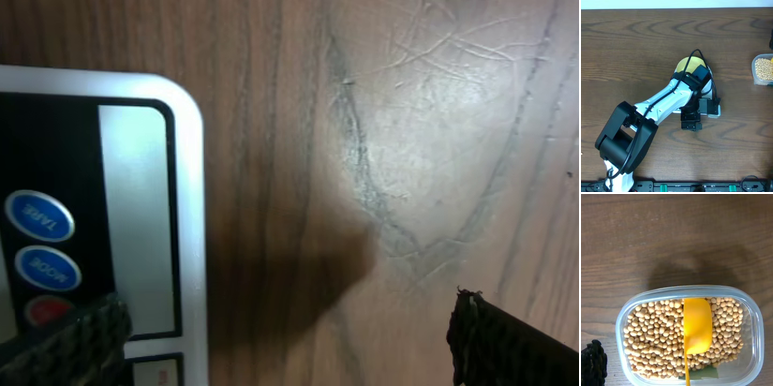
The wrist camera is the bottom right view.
1. left or right for the beans near x=655, y=338
left
2. left or right of the jaws: the scoop near x=697, y=324
right
